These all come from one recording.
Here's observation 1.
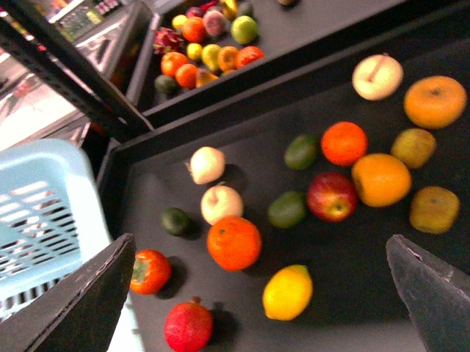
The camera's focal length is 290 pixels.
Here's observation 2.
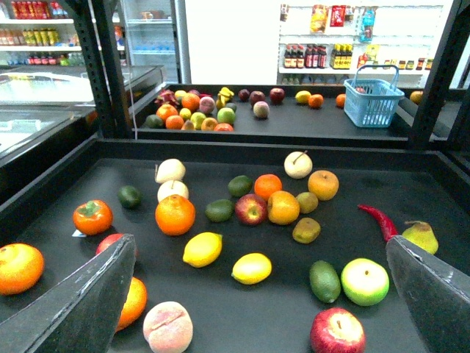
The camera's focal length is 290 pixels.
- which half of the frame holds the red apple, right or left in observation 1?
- right
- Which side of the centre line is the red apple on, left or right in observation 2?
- right
